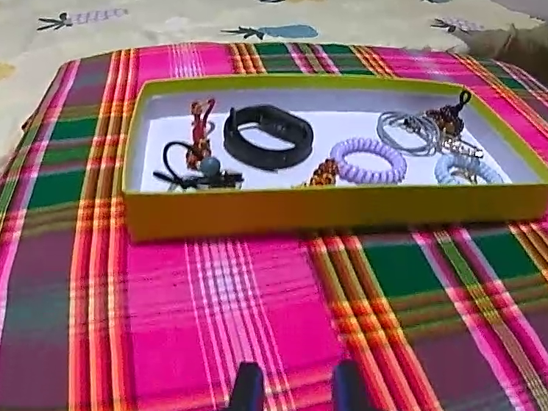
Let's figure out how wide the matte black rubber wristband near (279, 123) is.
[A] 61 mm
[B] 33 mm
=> A
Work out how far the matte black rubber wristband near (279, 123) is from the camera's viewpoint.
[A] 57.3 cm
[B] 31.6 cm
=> B
